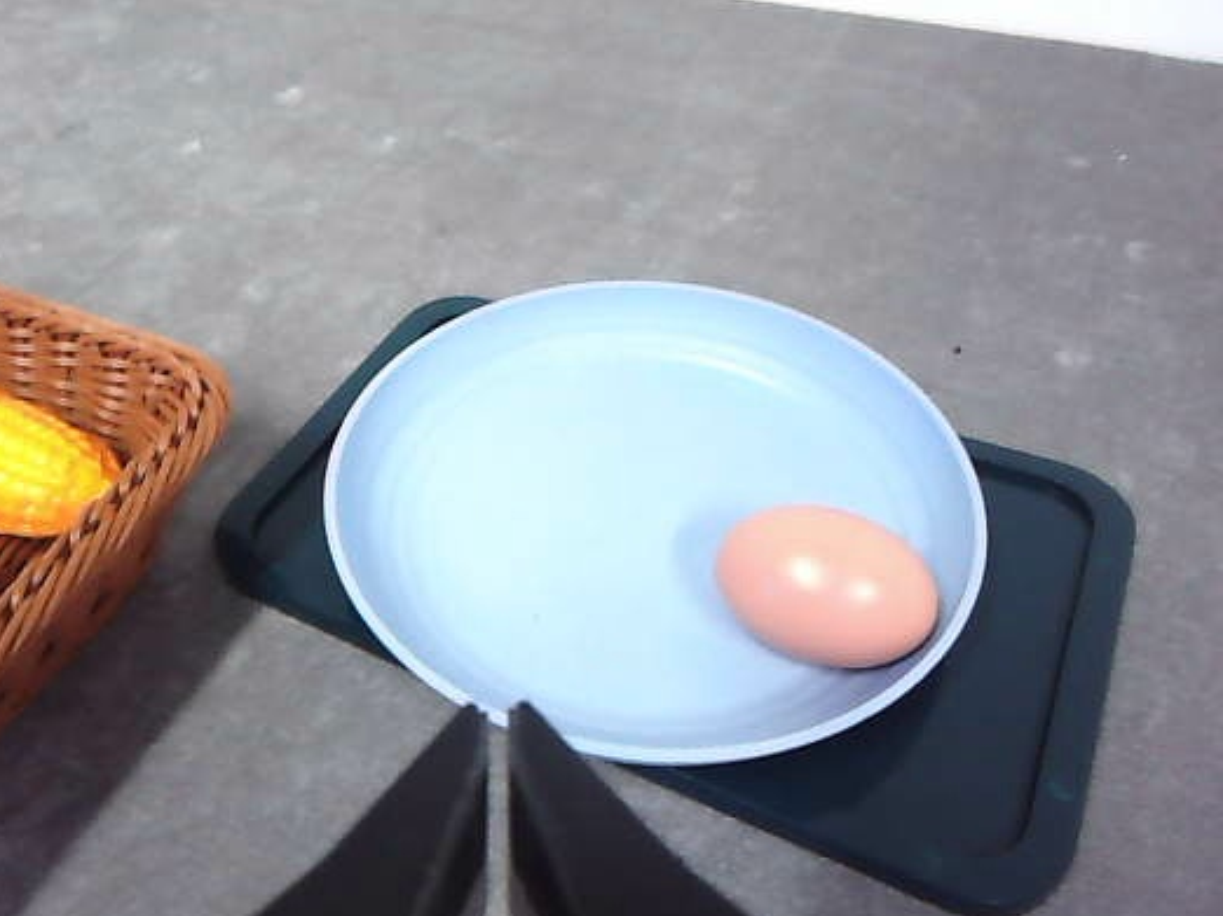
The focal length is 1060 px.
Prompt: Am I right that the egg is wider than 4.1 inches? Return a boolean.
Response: false

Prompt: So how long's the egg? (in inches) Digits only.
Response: 2.4

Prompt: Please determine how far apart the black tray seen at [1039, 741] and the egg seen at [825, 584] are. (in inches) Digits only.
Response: 2.9

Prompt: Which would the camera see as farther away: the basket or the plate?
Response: plate

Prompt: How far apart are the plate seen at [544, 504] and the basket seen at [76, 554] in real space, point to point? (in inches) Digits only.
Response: 5.7

